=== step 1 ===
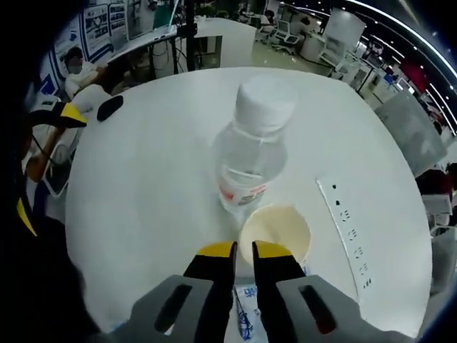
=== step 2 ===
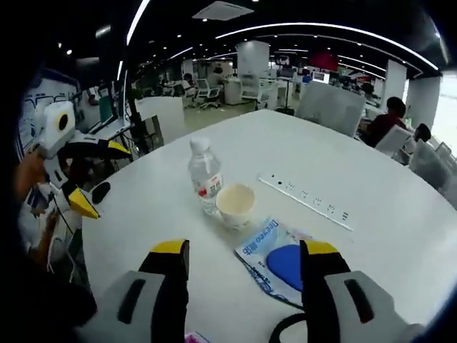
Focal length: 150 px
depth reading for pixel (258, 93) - 263.1 cm.
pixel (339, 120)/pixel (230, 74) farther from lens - Pixel (230, 74).
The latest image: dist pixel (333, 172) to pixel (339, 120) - 54.6 cm.
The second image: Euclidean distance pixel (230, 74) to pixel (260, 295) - 485.5 cm.
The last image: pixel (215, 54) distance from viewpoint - 467.0 cm.
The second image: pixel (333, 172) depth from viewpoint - 45.0 cm.
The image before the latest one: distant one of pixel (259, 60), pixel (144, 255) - Pixel (259, 60).
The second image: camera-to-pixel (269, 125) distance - 75.8 cm.
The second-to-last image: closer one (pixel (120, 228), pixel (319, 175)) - Pixel (120, 228).
